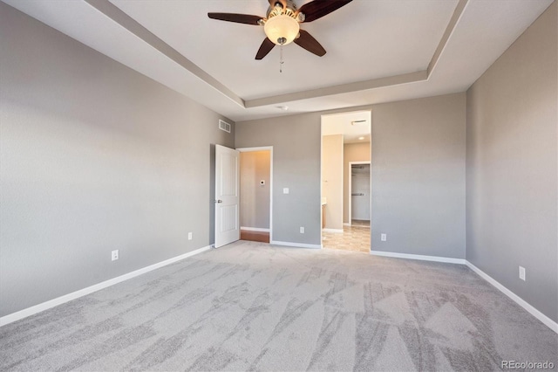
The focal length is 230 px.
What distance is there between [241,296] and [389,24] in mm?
3260

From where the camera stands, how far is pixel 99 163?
8.75ft

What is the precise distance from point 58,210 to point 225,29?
2.52m

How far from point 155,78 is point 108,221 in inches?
80.2

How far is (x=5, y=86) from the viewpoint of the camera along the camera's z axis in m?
1.97

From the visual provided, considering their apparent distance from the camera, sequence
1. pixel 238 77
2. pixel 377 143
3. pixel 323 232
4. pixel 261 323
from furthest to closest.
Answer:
1. pixel 323 232
2. pixel 377 143
3. pixel 238 77
4. pixel 261 323

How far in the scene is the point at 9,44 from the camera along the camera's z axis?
1981 millimetres

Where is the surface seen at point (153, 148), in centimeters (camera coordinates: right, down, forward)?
(-183, -55, 335)

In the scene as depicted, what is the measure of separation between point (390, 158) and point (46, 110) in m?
4.64

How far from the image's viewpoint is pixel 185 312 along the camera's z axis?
2.19 metres

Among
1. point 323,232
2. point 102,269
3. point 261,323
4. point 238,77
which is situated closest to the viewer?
point 261,323

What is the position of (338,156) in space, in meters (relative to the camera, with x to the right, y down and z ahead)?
(1.72, -0.84, 6.64)

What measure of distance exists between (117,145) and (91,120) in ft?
1.20

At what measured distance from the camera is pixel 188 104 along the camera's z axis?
397 centimetres

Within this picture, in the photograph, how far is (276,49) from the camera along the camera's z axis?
2816 millimetres

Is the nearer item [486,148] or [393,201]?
[486,148]

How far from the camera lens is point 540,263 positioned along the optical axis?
6.81 ft

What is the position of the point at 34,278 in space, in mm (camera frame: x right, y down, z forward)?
(-2273, 855, 2141)

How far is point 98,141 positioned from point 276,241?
349cm

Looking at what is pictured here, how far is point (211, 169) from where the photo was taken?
4594 mm

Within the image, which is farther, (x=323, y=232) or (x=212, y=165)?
(x=323, y=232)

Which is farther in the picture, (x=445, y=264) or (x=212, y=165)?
(x=212, y=165)

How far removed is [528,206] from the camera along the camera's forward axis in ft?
7.33
